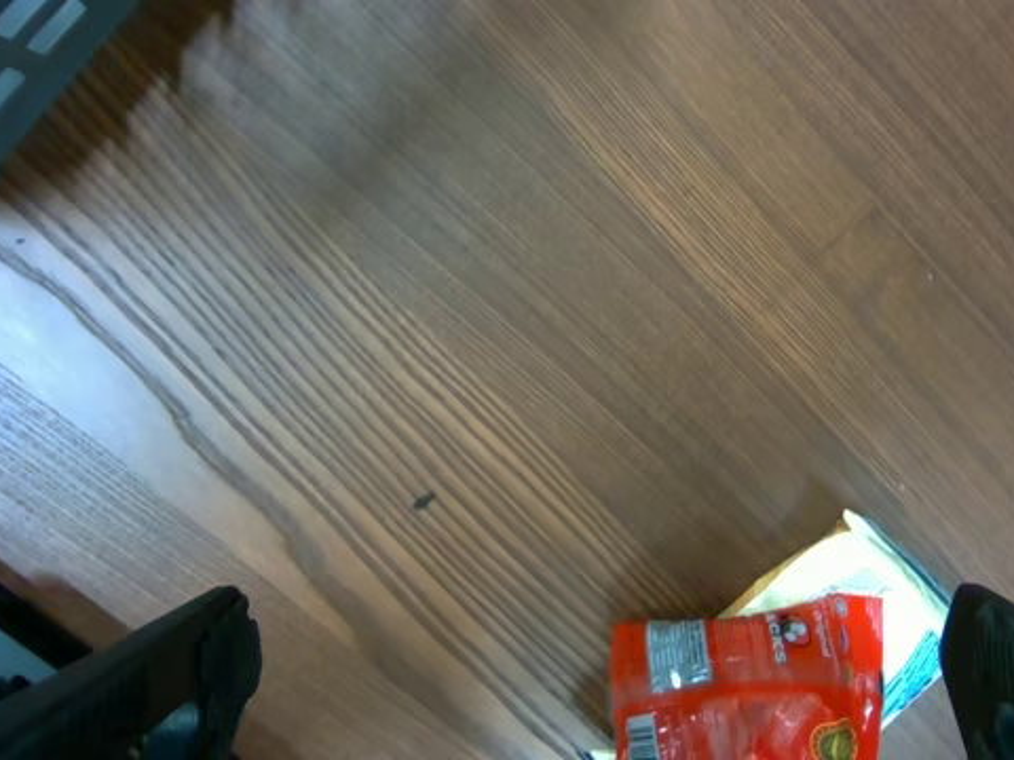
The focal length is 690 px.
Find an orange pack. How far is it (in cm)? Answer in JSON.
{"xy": [753, 687], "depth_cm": 33.8}
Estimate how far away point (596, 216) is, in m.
0.353
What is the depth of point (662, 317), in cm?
36.5
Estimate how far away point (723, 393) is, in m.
0.375
